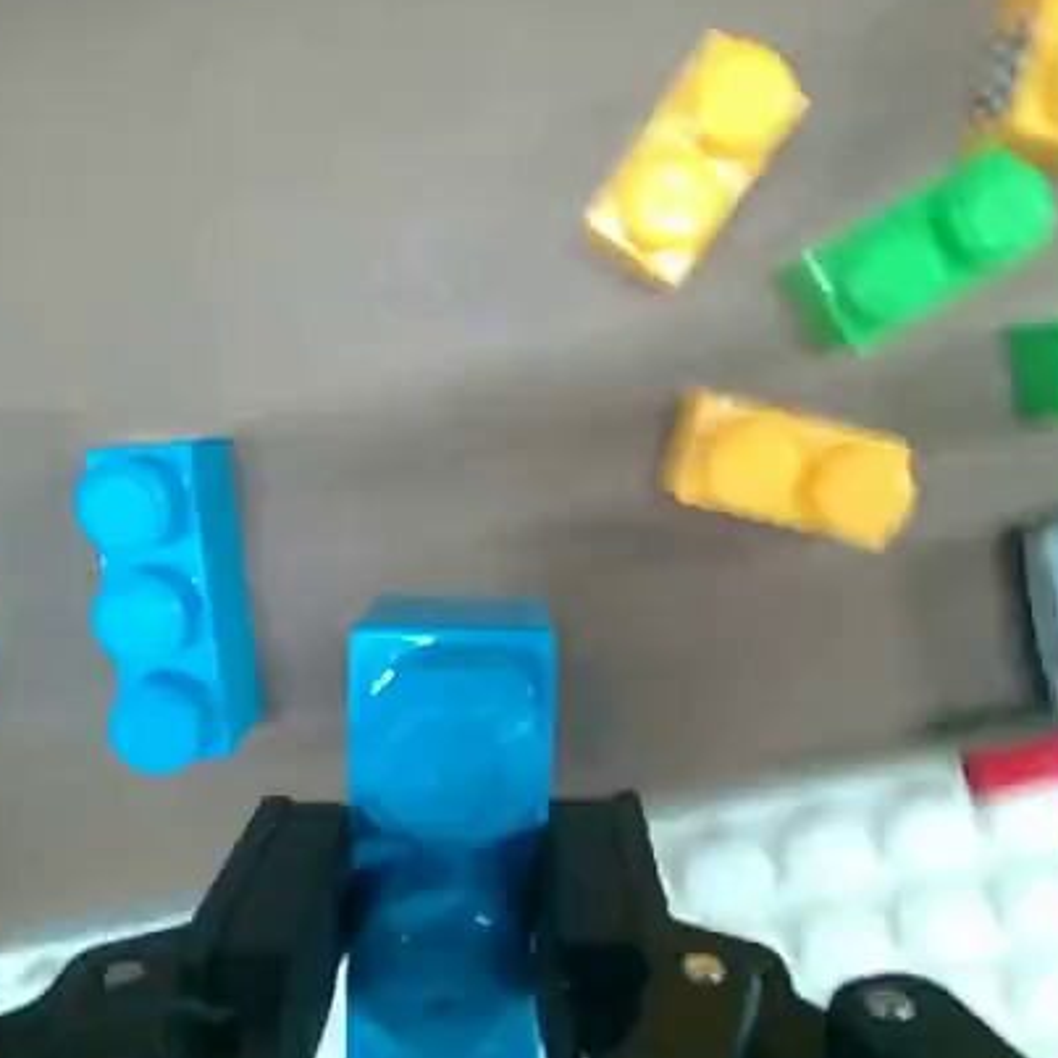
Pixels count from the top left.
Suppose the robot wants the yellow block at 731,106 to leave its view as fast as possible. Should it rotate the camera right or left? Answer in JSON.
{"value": "left"}

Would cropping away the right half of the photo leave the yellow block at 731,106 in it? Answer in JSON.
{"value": "no"}

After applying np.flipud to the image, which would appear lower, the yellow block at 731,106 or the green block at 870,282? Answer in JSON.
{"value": "the yellow block"}

